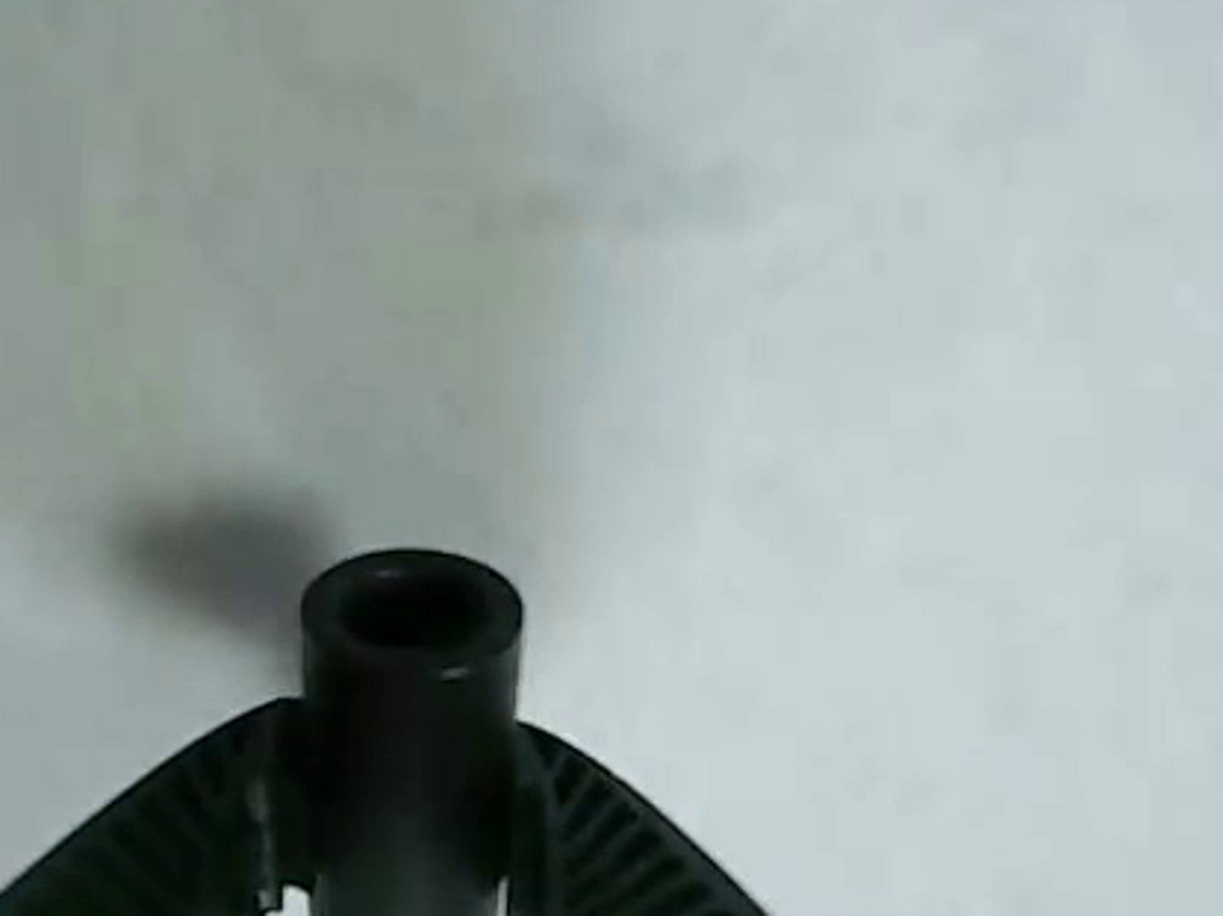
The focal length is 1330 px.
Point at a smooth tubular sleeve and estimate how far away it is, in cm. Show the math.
Position in the image: (414, 720)
Opposite edges: (313, 762), (520, 762)
Size in the image = 520 - 313 = 207 px
Real size ≈ 1.9 cm
Distance = focal length * real size / size in the image = 1330 * 1.9 / 207 = 12.2 cm
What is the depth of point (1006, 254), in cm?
12.1
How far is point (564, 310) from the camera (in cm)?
12.4
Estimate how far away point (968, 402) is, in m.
0.127
